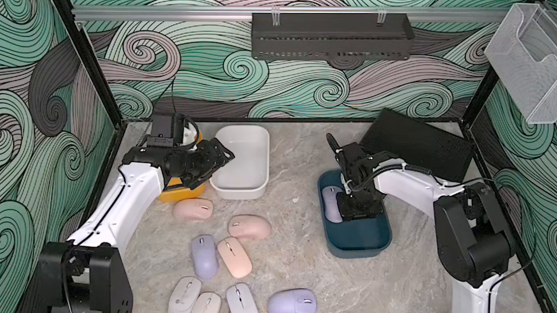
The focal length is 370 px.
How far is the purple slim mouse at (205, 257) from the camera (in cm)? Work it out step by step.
Physical size ≈ 10.6 cm
Edge pixels: (205, 235), (205, 279)
Size in the image = 279 - 235 = 44 px
Depth = focal length × physical size / size in the image = 370 × 10.6 / 44 = 89.1 cm
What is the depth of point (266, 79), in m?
1.169
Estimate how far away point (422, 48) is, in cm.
106.8
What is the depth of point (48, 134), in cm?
91.5
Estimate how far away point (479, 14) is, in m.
0.970
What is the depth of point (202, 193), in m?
1.052
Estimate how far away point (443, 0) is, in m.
0.961
